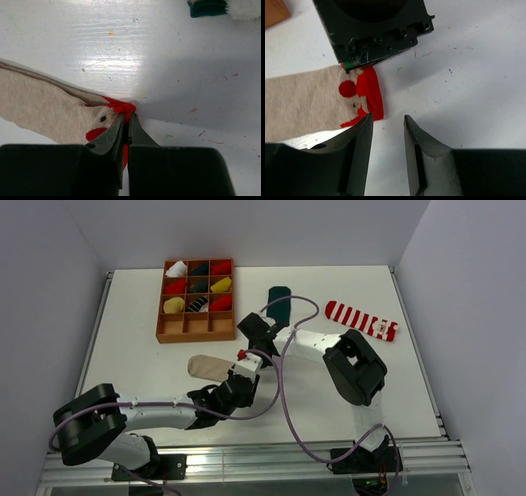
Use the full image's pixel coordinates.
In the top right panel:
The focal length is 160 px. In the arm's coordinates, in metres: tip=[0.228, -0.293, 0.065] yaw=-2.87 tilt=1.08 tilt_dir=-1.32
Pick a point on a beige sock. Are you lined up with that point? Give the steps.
Beige sock: pixel (302, 98)
Where the gripper would land if lowered vertically: (388, 121)
Gap right in the picture ~ -0.112 m
Gap up in the picture ~ 0.027 m
Picture right, in the arm's axes = (cos(yaw), sin(yaw)) = (cos(-2.87), sin(-2.87)) = (-0.963, -0.268)
Picture up, in the arm's axes = (-sin(yaw), cos(yaw)) = (0.268, -0.963)
Move = gap right * picture right + gap up * picture up = -0.112 * (-0.963, -0.268) + 0.027 * (0.268, -0.963) = (0.115, 0.004) m
Target = tip + move = (0.228, -0.293) + (0.115, 0.004) = (0.343, -0.289) m
Distance to move = sqrt(0.115**2 + 0.004**2) = 0.115 m
Lined up (within 0.02 m)? 0.115 >= 0.02, so no
